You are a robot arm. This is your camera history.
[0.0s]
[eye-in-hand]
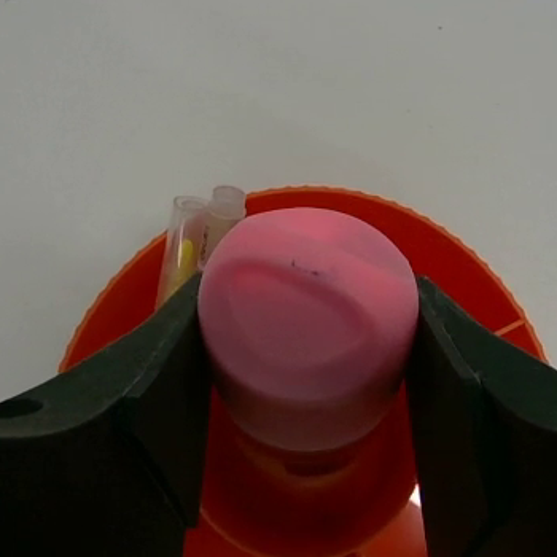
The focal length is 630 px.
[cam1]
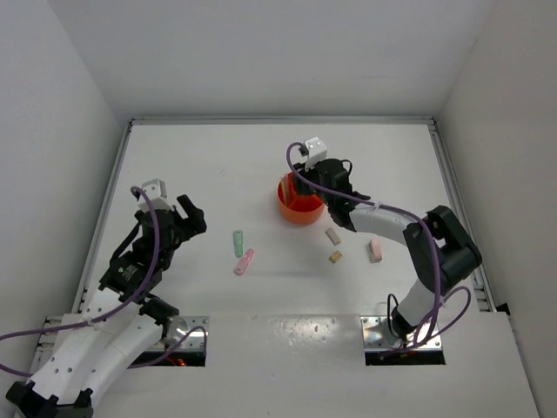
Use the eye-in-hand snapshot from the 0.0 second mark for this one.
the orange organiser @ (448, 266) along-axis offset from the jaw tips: 0.032 m
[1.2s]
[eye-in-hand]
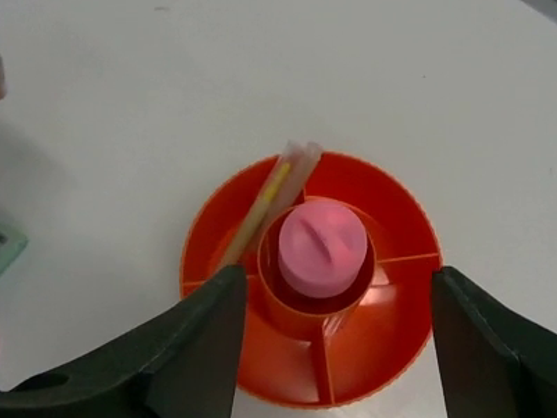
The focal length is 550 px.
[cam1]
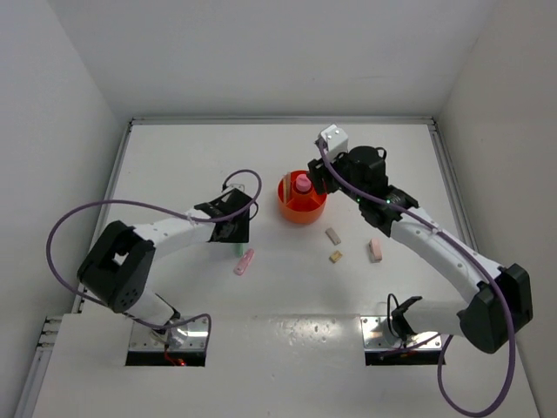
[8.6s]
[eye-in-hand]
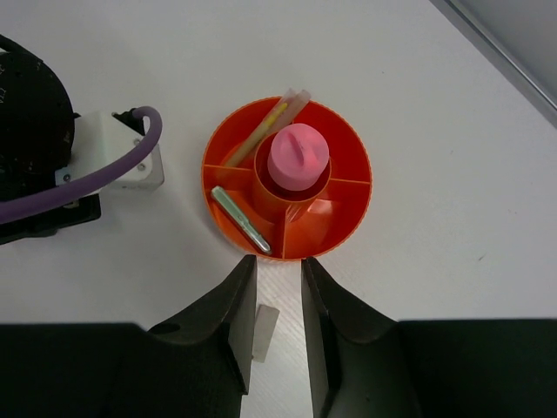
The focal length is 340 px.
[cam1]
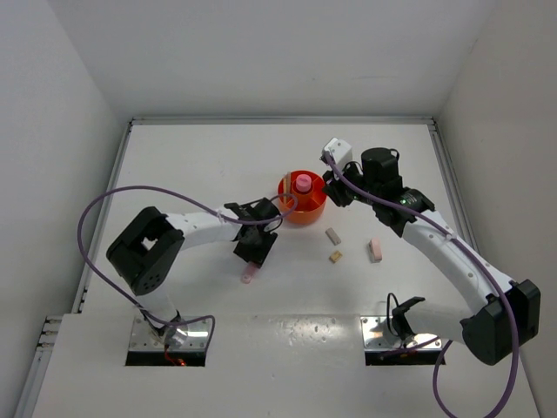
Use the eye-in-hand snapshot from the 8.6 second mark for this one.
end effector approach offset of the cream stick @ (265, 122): 0.187 m
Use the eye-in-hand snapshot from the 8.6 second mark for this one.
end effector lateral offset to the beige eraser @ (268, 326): Left: 0.014 m
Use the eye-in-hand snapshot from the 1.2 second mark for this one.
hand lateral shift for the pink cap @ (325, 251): Left: 0.006 m
